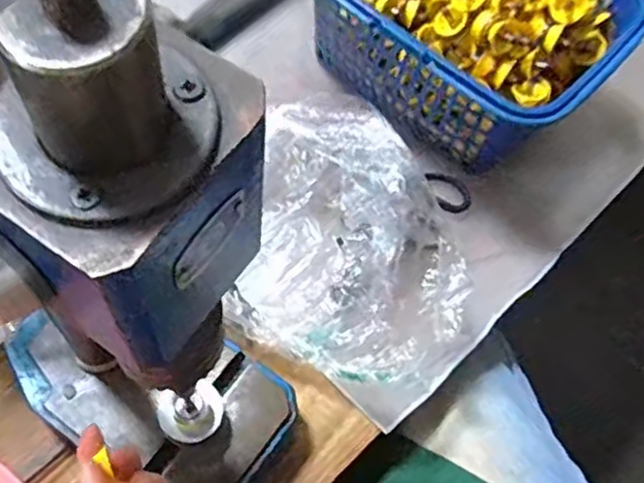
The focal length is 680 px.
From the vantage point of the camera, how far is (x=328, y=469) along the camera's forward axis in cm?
48.4

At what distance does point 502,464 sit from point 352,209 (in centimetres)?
22.2

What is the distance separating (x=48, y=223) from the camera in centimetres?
15.2

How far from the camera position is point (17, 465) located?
48.2 cm

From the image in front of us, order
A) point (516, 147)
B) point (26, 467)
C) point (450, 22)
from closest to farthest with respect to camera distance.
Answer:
point (26, 467) < point (450, 22) < point (516, 147)

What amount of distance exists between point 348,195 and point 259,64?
184mm

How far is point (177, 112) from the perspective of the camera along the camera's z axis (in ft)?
0.545

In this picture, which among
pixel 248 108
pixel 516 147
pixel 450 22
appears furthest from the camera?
pixel 516 147

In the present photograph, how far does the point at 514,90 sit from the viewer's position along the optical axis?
21.18 inches

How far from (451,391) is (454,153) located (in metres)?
0.195

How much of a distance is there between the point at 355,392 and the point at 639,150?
1.219 feet

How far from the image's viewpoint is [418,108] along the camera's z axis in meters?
0.573

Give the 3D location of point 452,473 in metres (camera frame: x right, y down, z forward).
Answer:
(0.096, 0.177, 0.519)

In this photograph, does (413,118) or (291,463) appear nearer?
(291,463)

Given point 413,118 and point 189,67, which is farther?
point 413,118

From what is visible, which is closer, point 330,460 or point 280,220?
point 330,460

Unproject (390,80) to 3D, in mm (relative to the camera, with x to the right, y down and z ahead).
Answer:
(51, -127, 571)

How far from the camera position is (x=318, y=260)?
55.6 centimetres

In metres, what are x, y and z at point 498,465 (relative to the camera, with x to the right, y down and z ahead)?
(0.129, 0.169, 0.518)

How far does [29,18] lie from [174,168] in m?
0.044

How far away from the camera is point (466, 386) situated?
56.0cm

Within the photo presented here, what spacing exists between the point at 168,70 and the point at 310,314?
0.375 m

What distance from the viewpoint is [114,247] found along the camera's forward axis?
0.151 m
